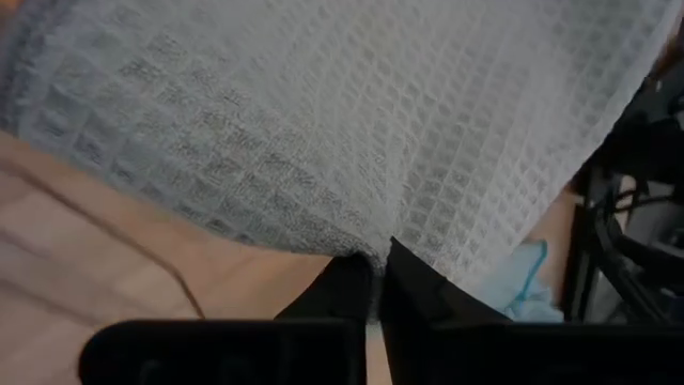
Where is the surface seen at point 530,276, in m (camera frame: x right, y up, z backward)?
(0.213, -0.093, -0.394)

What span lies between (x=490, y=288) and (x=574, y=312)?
0.310 meters

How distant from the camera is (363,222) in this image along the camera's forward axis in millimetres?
95

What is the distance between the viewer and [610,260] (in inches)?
18.46

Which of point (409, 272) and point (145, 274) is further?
point (145, 274)

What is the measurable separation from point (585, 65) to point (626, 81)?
0.020 m

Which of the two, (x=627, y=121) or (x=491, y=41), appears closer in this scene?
(x=491, y=41)

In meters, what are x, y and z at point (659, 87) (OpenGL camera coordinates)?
(0.364, 0.125, -0.395)

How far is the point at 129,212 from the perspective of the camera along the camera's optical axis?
163 millimetres

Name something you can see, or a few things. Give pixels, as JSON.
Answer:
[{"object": "grey towel", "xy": [342, 118]}]

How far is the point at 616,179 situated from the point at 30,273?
1.811 feet

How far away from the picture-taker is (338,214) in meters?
0.094

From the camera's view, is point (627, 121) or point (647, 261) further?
point (647, 261)

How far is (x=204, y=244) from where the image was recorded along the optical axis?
191mm

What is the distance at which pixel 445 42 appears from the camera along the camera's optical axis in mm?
175

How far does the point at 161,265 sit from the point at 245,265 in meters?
0.047

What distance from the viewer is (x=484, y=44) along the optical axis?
177mm

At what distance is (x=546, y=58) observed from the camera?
0.174 metres
